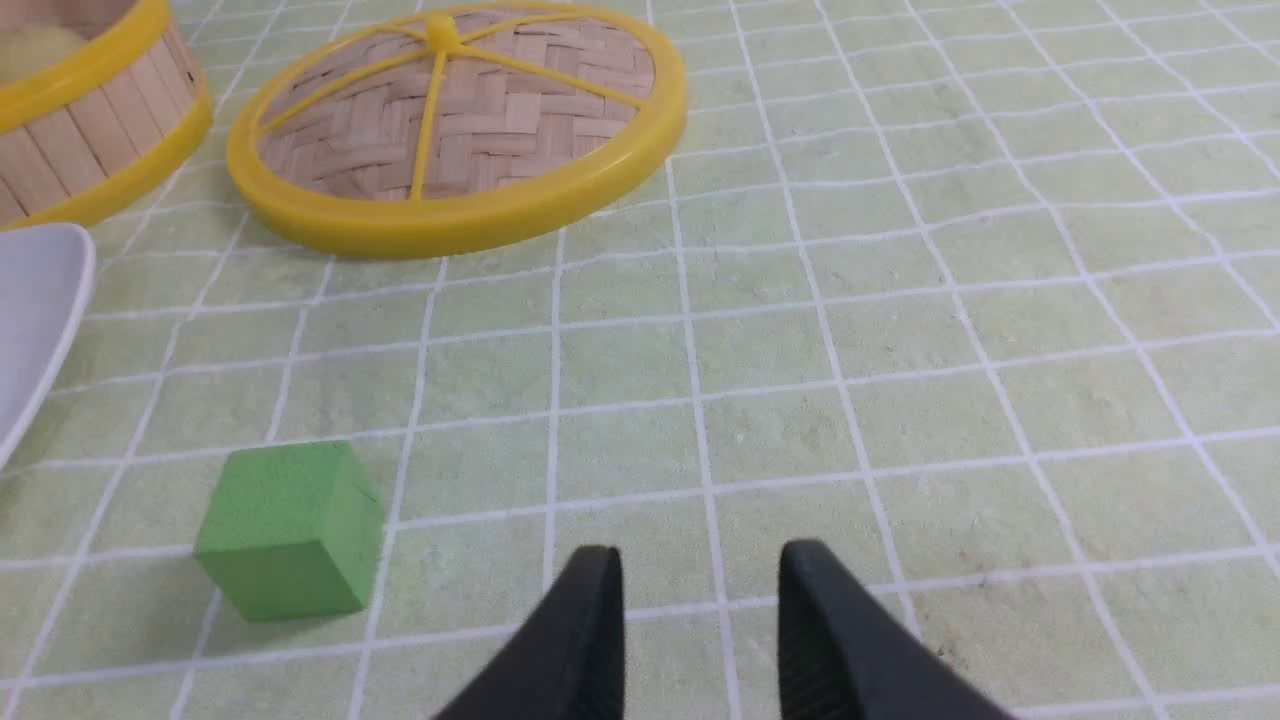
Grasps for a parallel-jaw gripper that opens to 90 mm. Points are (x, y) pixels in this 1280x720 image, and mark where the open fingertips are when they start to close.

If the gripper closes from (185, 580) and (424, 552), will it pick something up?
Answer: Yes

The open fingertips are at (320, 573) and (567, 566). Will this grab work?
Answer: No

